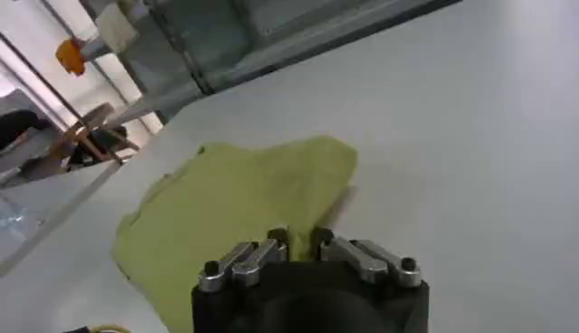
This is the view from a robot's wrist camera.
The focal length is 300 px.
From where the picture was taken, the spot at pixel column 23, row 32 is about 2334 mm away.
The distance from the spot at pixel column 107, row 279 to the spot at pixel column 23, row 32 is 3030 mm.
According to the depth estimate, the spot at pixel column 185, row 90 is 1391 mm from the camera.
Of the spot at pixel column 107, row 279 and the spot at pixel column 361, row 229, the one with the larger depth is the spot at pixel column 107, row 279.
